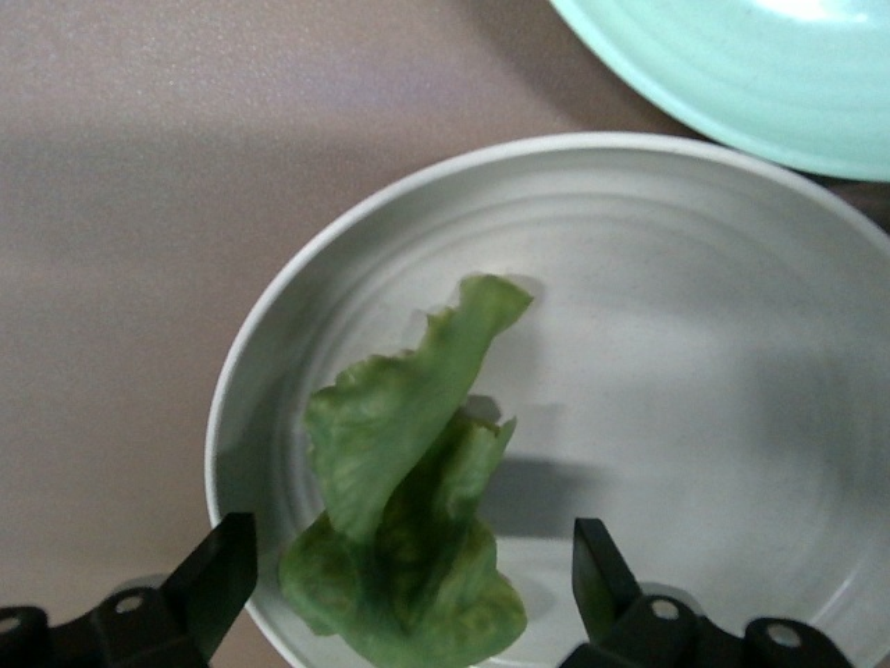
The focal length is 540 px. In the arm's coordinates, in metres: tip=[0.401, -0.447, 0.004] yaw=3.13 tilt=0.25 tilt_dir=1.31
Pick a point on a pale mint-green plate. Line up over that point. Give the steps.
Pale mint-green plate: at (783, 80)
Going straight down, the gripper lands at: (415, 544)
Offset right in the image ≈ 0.086 m
Offset up in the image ≈ 0.125 m
Image right, in the arm's axes = (cos(yaw), sin(yaw)) = (cos(3.13), sin(3.13)) = (-1.000, 0.012)
Image up, in the arm's axes = (-sin(yaw), cos(yaw)) = (-0.012, -1.000)
Move = offset right × image right + offset up × image up = 0.086 × (-1.000, 0.012) + 0.125 × (-0.012, -1.000) = (-0.087, -0.124) m
Target = tip + move = (0.401, -0.447) + (-0.087, -0.124) = (0.314, -0.571) m
Length of the move = √((-0.087)² + (-0.124)²) = 0.151 m
Lined up already (within 0.02 m)? 0.151 ≥ 0.02, so no
